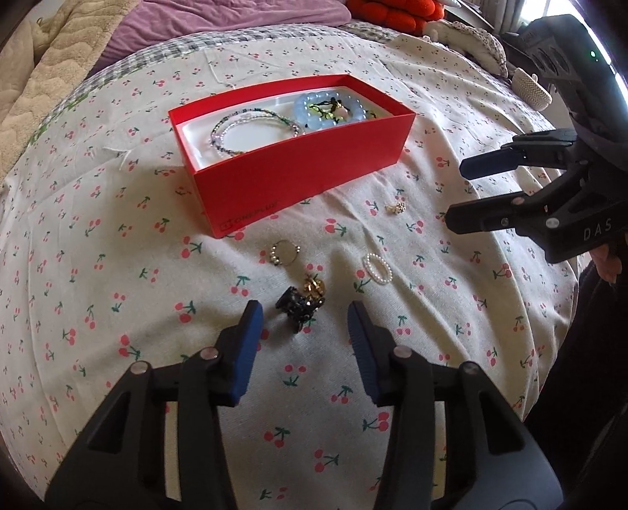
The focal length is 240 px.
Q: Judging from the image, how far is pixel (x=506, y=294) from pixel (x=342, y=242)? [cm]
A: 13.8 centimeters
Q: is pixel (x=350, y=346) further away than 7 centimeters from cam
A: Yes
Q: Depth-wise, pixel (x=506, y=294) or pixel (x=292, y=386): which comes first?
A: Pixel (x=292, y=386)
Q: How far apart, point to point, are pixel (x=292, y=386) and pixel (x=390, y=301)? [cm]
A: 7.7 centimeters
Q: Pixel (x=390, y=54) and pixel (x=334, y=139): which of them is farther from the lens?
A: Pixel (x=390, y=54)
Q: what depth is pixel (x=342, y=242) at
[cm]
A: 15.8 centimeters
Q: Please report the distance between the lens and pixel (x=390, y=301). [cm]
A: 14.0 centimeters
